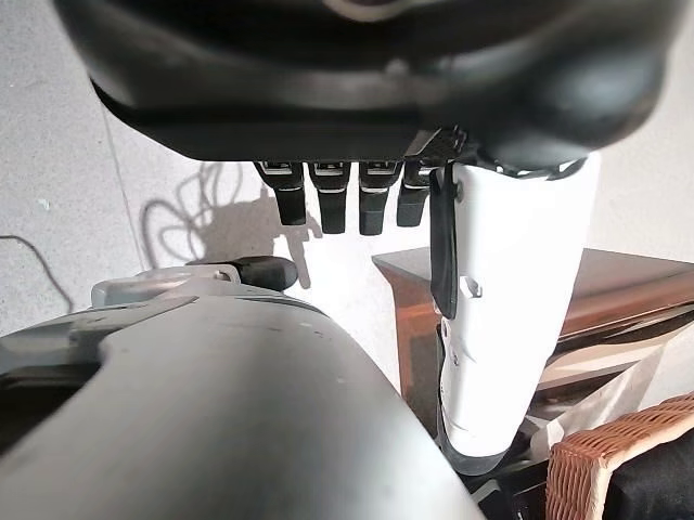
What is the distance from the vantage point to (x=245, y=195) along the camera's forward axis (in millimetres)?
576

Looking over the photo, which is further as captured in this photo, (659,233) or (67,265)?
(659,233)

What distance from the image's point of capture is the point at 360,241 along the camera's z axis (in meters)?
0.630

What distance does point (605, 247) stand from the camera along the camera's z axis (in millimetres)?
786

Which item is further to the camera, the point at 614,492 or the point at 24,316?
the point at 24,316

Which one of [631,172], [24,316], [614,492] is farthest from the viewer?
[631,172]

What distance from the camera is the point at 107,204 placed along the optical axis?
1.721 ft

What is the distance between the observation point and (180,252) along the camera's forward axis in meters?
0.551

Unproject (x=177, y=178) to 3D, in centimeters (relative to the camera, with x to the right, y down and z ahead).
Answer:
(-27.8, -12.2, 54.9)

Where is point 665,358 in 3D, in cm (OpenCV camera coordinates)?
(75.5, 24.7, 85.4)

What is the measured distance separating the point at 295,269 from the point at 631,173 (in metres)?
0.794

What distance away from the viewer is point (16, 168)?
1.623 ft

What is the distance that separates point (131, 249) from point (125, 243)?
13 mm

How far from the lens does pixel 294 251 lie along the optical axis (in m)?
0.598

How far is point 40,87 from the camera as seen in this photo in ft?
1.646

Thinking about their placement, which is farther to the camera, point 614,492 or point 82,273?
point 82,273

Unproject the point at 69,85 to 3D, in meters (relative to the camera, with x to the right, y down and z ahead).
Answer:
(-0.417, -0.251, 0.511)

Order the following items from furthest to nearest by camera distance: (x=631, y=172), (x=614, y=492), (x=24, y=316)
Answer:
(x=631, y=172), (x=24, y=316), (x=614, y=492)

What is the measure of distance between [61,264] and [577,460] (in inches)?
26.61

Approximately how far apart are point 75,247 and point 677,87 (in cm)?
129.7

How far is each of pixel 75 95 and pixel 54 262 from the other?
0.806 feet

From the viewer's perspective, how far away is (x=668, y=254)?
83.9 cm

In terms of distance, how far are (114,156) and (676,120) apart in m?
1.192
